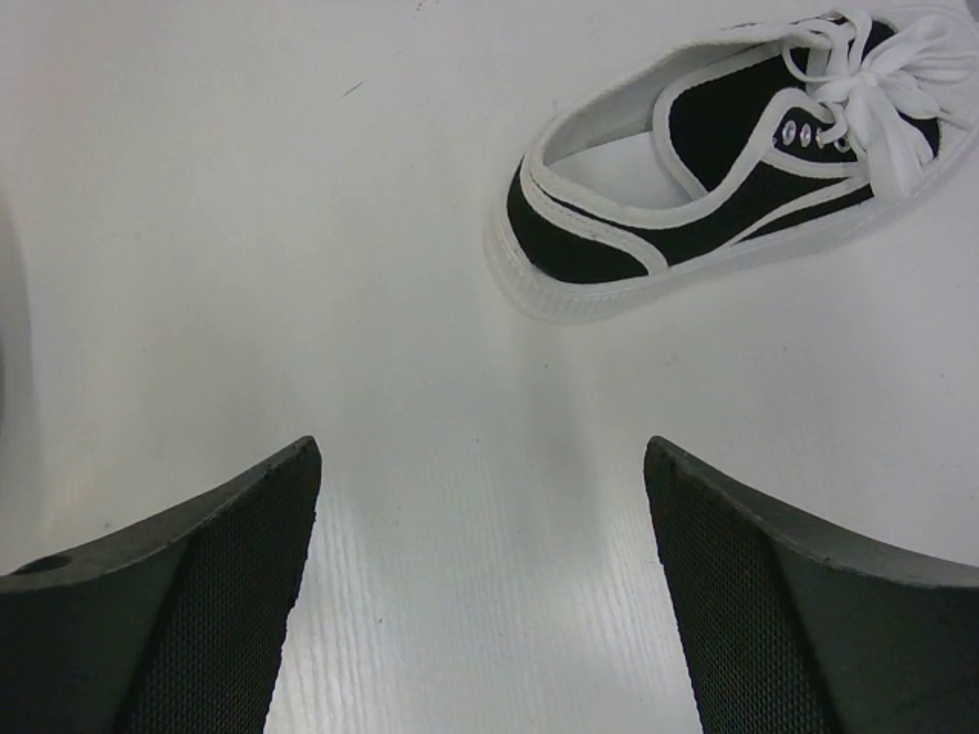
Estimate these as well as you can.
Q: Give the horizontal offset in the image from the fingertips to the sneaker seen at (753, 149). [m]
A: 0.100 to the right
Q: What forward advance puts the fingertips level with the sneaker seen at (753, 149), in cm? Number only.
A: 12.0
